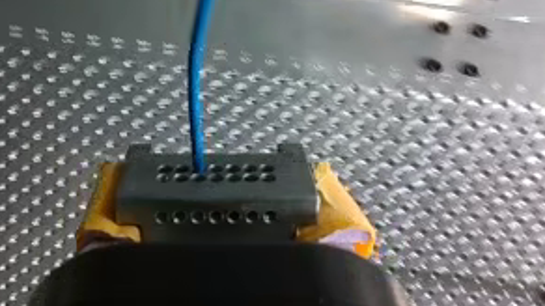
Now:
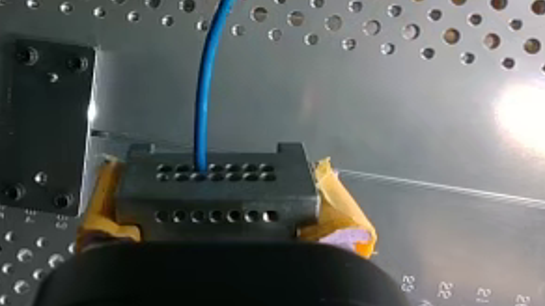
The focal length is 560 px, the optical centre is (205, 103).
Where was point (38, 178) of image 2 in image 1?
out of view
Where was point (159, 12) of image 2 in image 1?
out of view
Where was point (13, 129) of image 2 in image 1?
out of view
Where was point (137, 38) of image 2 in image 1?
out of view
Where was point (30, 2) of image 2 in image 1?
out of view
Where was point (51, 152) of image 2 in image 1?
out of view
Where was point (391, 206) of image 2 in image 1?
out of view
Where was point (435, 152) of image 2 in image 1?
out of view
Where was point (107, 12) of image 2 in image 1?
out of view
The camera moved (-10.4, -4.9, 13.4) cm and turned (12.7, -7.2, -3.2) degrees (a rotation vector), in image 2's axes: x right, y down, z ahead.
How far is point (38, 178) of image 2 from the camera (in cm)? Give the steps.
Match in image 1: out of view, so can't triangulate
Estimated depth ~ 33.0 cm
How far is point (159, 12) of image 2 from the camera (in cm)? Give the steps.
Match in image 1: out of view, so can't triangulate
Estimated depth ~ 31.4 cm
